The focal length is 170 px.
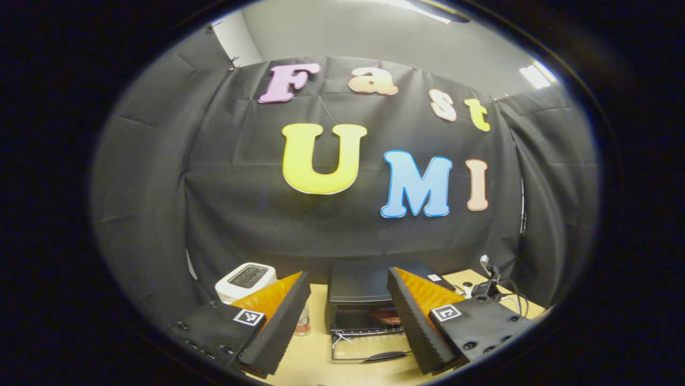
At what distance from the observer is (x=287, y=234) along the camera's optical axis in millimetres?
665

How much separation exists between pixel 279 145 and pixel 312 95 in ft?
1.077

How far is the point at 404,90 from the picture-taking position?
2.299ft

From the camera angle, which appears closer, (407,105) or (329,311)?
(329,311)

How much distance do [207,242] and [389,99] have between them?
46.98 inches

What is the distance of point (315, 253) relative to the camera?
2.229 feet

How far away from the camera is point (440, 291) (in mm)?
87

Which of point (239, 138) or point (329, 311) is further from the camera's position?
point (239, 138)

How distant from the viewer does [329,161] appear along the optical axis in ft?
2.250

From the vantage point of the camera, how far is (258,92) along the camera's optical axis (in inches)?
25.31

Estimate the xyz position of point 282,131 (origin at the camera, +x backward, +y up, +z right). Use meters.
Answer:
(-0.658, 0.322, -0.261)

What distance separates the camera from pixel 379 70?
0.697 metres

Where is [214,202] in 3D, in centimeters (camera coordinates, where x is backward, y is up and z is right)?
(-62.0, -3.1, -58.4)

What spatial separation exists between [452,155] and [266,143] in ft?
2.919

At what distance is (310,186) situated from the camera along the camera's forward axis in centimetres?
66.2

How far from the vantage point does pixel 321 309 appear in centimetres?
50.3

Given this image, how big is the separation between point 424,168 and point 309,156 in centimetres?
51.4

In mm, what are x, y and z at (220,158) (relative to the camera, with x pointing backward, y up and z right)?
(-619, 196, -559)

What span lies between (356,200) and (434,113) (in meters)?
0.671

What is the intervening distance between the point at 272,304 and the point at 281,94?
3.010 ft
